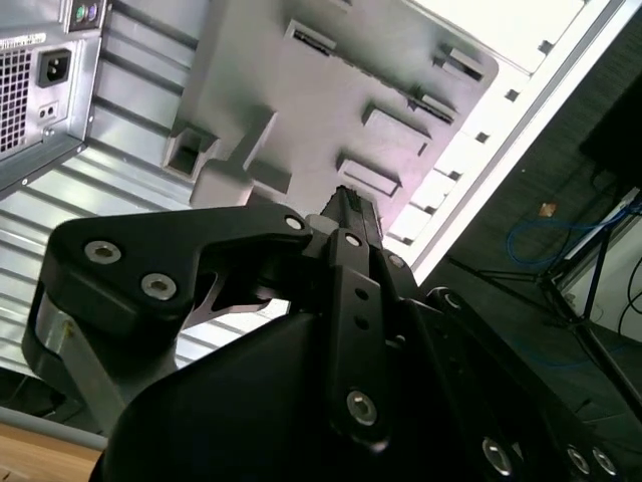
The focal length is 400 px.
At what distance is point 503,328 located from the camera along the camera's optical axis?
5.108ft

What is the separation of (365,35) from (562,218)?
126.4 centimetres

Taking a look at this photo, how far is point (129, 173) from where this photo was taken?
373 millimetres

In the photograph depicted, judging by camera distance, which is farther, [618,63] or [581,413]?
[581,413]

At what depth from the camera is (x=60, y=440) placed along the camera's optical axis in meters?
0.854

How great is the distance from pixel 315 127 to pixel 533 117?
7.21 inches

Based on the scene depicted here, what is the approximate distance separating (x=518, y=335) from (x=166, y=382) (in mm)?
1758

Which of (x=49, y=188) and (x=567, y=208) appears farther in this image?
(x=567, y=208)

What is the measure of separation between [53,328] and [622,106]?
4.605 feet

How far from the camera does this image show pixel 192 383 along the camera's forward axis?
6.3cm

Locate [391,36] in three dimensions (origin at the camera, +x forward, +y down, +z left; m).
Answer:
(0.298, -0.151, -0.054)

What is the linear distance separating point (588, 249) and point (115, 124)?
1299 millimetres

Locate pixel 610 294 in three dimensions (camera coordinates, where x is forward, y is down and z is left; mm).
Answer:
(1301, 189, -962)

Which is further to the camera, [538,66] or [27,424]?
[27,424]

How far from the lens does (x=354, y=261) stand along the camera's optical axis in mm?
113

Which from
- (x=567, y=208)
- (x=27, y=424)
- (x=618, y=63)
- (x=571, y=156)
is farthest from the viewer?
(x=567, y=208)

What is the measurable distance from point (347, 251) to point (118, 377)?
6.7cm

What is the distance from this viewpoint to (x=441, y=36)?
296 millimetres

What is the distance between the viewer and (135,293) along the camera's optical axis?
72 mm

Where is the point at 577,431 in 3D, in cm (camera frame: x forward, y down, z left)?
(8.8, 4.3, -5.8)

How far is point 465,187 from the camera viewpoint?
0.366m

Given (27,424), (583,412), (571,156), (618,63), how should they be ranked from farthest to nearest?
1. (583,412)
2. (571,156)
3. (618,63)
4. (27,424)

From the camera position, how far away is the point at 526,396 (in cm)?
9.3
